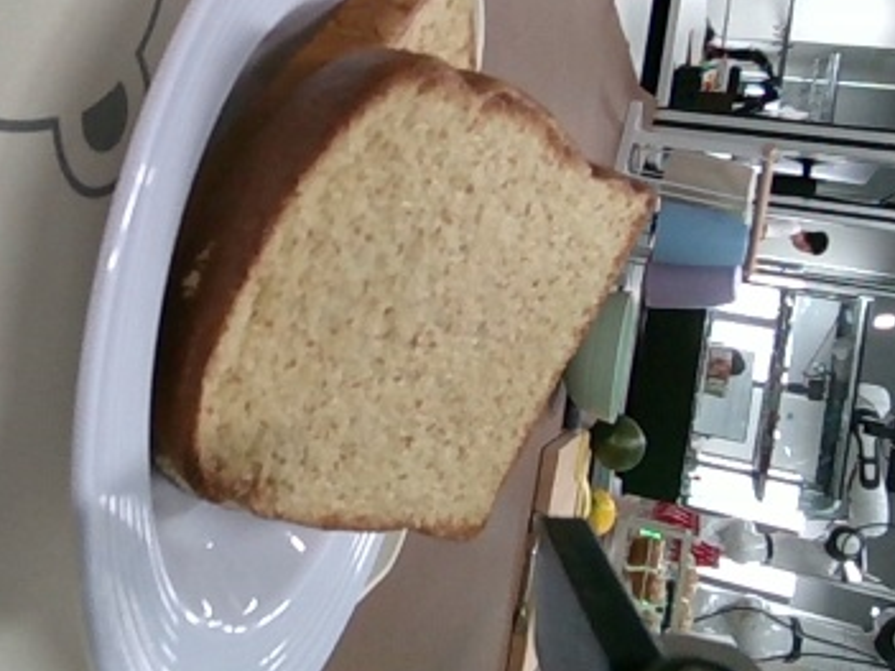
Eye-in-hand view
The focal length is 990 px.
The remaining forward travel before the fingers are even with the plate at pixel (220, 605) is 3 in.
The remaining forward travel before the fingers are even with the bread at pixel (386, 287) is 2 in.
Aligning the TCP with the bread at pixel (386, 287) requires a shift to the right.
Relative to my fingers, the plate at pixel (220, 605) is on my left.
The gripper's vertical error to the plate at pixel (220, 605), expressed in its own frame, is 2 in down.
